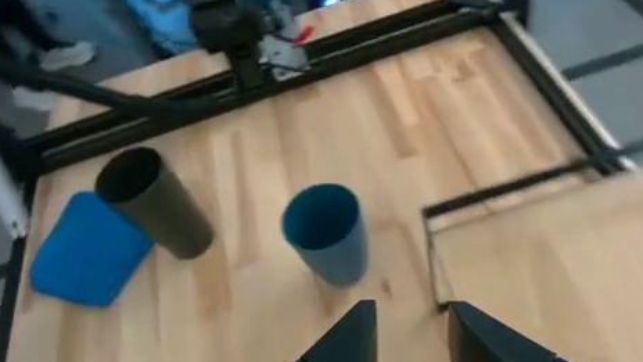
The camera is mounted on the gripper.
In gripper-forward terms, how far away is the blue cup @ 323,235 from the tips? About 37.8 centimetres along the axis.
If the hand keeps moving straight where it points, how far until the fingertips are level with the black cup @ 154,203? Around 34.5 centimetres forward.
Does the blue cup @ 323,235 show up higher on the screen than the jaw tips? Yep.
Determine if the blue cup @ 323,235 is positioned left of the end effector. yep
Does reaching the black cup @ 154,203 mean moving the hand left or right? Left, that's it.
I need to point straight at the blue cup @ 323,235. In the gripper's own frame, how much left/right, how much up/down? The alignment correction needed for the blue cup @ 323,235 in the gripper's own frame is 7.3 centimetres left and 11.2 centimetres down.
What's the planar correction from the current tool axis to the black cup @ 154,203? The gripper should go 23.9 centimetres left and 6.6 centimetres down.
